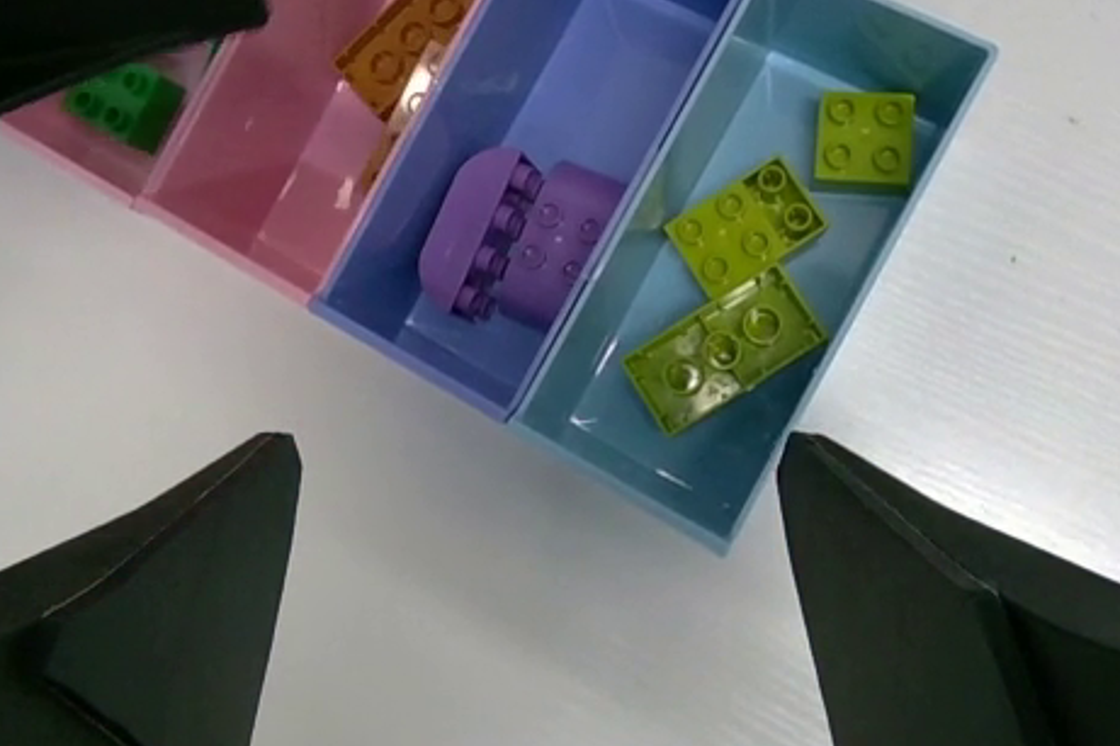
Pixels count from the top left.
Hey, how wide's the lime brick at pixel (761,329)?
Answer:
32 millimeters
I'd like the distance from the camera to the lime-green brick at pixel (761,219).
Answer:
331 millimeters
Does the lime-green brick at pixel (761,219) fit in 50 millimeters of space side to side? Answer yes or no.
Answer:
yes
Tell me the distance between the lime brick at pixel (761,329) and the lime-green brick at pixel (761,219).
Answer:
38 millimeters
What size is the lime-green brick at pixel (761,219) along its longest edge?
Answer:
48 millimeters
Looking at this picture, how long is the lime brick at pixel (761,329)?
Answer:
63 millimeters
